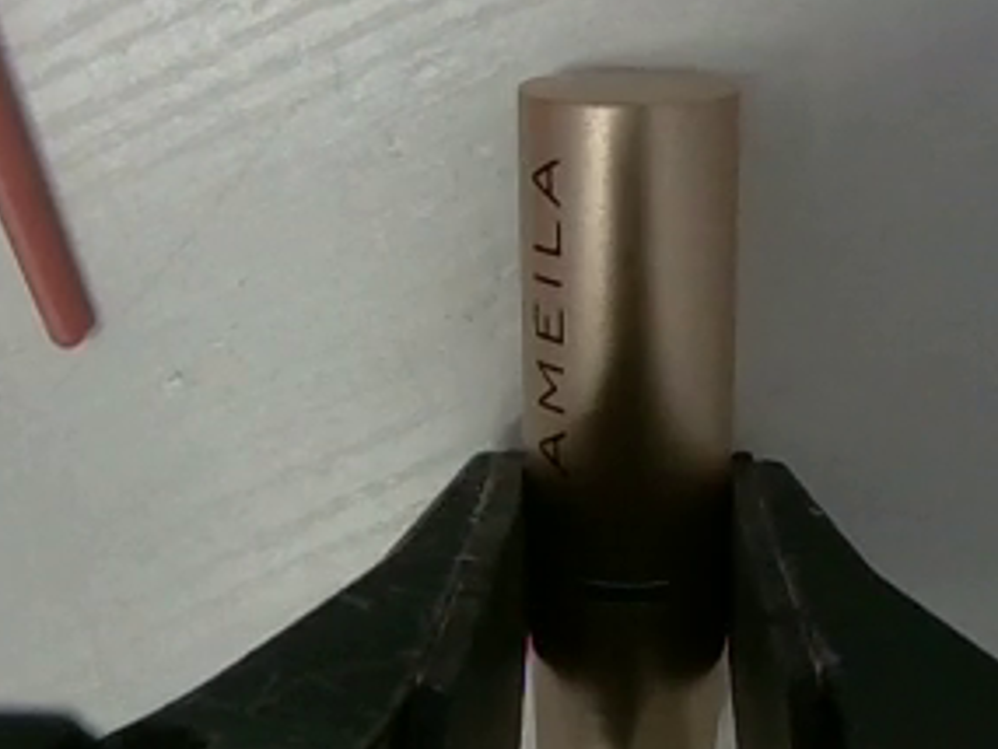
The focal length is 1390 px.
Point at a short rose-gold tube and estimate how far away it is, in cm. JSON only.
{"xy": [628, 152], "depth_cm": 12.1}
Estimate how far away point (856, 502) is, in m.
0.150
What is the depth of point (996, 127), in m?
0.137
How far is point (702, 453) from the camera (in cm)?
13.1
